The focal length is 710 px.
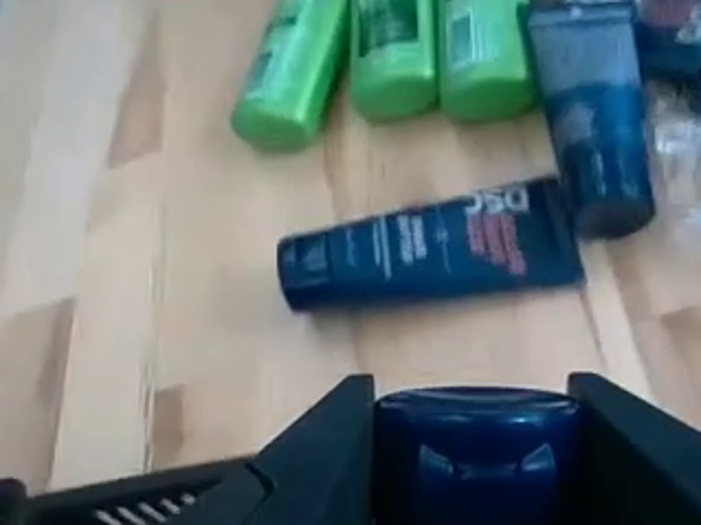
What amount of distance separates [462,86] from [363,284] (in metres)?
0.09

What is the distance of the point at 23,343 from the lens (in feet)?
1.05

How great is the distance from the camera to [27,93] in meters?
0.42

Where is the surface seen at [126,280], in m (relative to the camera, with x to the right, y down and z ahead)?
(-0.095, 0.008, 0.315)

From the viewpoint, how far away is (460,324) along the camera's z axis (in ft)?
0.80

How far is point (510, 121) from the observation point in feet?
0.91

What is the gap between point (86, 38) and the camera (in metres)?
0.42

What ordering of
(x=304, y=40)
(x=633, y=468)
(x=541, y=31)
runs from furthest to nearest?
(x=304, y=40) → (x=541, y=31) → (x=633, y=468)

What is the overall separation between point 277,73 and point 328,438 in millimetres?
248

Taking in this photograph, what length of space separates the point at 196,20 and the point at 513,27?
19.3cm

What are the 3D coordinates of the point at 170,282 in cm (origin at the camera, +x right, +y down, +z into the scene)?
(-7.4, 0.8, 30.4)

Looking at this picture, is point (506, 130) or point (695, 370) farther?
point (506, 130)

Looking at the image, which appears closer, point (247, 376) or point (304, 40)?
point (247, 376)

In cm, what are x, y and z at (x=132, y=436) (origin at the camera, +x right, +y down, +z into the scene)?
(-8.0, 6.5, 27.2)

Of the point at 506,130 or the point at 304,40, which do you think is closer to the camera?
the point at 506,130

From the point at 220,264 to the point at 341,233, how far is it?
2.80 inches

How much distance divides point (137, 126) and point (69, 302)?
9.7 cm

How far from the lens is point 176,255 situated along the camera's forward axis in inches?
12.22

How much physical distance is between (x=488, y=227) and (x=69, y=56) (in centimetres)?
29.2

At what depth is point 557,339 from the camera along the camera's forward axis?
0.744ft

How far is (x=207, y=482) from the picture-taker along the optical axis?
188mm

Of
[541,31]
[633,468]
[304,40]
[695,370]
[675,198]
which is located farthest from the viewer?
[304,40]

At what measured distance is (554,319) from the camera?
230mm
